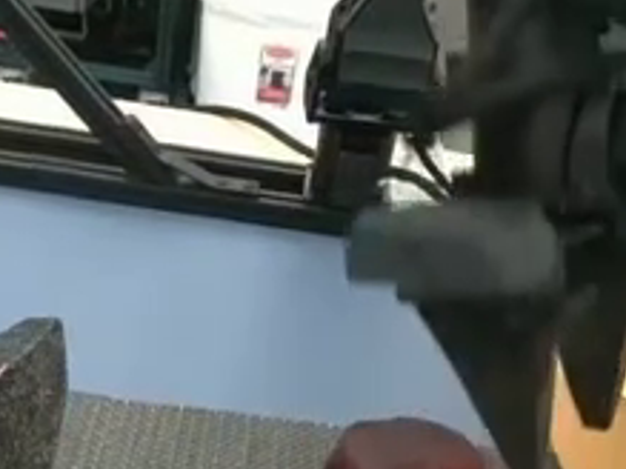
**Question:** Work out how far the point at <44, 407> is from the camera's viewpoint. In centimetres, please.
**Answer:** Roughly 10.1 centimetres

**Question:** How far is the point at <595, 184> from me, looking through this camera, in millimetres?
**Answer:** Roughly 297 millimetres

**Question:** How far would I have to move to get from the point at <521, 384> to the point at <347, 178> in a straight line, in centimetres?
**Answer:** Roughly 36.2 centimetres

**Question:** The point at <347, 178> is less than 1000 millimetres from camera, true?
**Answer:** Yes

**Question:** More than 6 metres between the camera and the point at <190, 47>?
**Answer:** No

